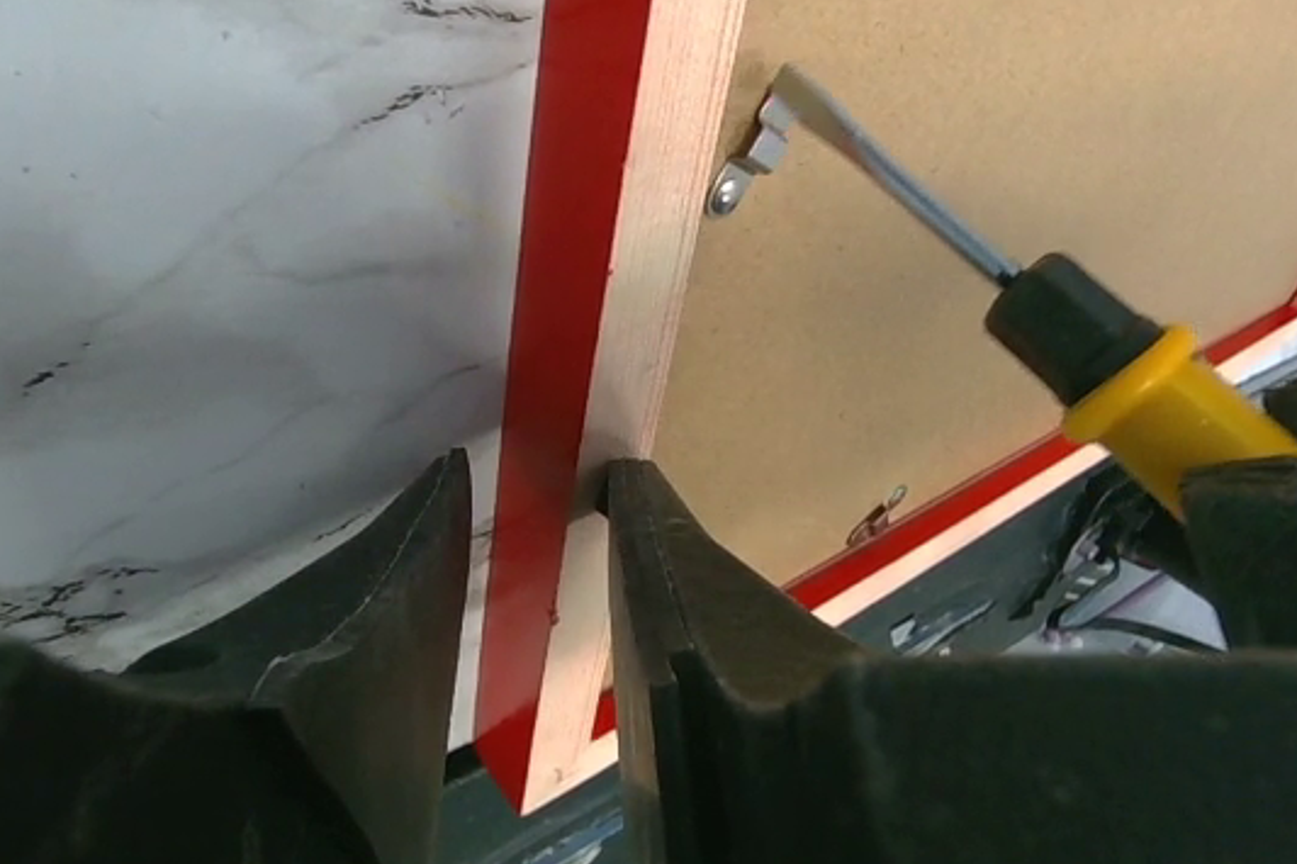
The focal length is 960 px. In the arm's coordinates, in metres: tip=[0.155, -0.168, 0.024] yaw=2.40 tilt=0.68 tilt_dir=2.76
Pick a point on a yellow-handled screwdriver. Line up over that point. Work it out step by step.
Yellow-handled screwdriver: pixel (1132, 385)
Going straight down, the gripper lands at: (544, 482)
Gap right in the picture ≈ 0.042 m
Gap up in the picture ≈ 0.037 m
Picture right, in the arm's axes = (cos(yaw), sin(yaw)) = (cos(2.40), sin(2.40)) = (-0.737, 0.675)
Picture up, in the arm's axes = (-sin(yaw), cos(yaw)) = (-0.675, -0.737)
Move = gap right × picture right + gap up × picture up = 0.042 × (-0.737, 0.675) + 0.037 × (-0.675, -0.737) = (-0.056, 0.001) m
Goal = tip + move = (0.155, -0.168) + (-0.056, 0.001) = (0.099, -0.167) m
Length of the move = √((-0.056)² + 0.001²) = 0.056 m
Lined up before the move (within 0.02 m)? 0.056 ≥ 0.02, so no
